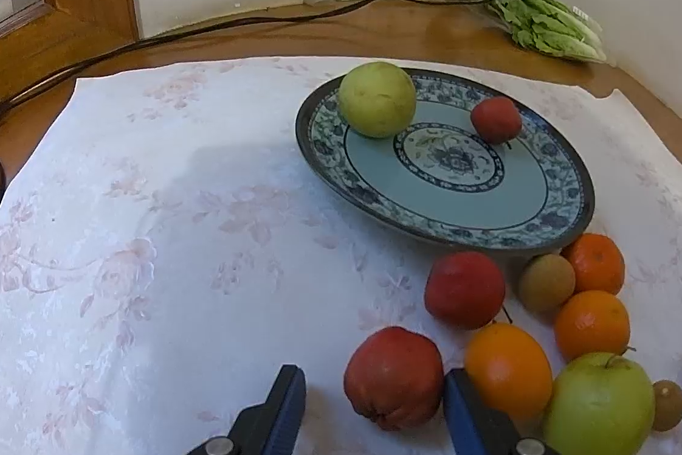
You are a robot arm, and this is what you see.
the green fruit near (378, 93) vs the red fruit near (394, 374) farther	green fruit
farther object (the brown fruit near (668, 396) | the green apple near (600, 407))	brown fruit
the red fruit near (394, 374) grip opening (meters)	0.030
